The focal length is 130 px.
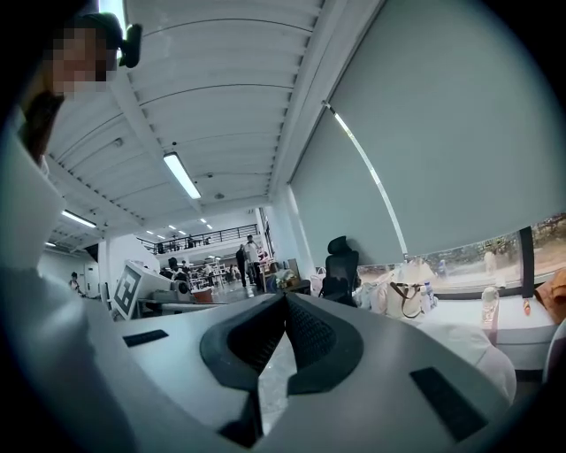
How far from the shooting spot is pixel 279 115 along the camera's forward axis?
1542mm

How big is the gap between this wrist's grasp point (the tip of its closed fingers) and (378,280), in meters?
1.308

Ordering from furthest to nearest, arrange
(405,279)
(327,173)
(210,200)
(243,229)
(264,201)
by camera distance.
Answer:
1. (243,229)
2. (264,201)
3. (210,200)
4. (327,173)
5. (405,279)

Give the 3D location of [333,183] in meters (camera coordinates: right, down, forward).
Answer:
(0.581, -0.538, 1.491)

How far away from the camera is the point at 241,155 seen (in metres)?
2.080

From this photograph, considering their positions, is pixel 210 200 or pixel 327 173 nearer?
pixel 327 173

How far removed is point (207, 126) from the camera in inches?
53.66

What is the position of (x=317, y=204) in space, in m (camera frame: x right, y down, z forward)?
(0.482, -0.350, 1.909)

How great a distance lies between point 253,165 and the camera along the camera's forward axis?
2425mm

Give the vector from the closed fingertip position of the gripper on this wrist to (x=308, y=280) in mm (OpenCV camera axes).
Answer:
(334, 694, 1697)

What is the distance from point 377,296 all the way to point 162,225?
4.481 m

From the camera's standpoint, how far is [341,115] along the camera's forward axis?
1065 millimetres

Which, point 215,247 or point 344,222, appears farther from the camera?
point 215,247

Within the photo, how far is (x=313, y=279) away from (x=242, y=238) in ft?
9.539

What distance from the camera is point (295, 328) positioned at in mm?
88

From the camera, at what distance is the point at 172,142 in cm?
134.1

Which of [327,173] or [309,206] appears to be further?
[309,206]

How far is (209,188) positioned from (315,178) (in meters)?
2.281

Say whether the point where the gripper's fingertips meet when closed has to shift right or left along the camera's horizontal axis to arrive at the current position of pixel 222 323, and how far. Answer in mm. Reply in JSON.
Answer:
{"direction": "left", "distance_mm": 28}

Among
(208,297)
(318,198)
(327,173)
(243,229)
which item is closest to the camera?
(327,173)

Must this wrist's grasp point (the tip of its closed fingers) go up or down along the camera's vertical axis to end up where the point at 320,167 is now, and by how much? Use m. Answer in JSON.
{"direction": "up", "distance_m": 0.870}

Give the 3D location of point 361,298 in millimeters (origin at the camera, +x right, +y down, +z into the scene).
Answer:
(681, 629, 1016)

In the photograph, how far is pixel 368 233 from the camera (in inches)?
45.19

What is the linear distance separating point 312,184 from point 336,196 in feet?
1.845

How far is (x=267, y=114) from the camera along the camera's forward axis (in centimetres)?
148.8

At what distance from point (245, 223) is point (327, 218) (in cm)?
314.8

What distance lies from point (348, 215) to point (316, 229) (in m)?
0.778
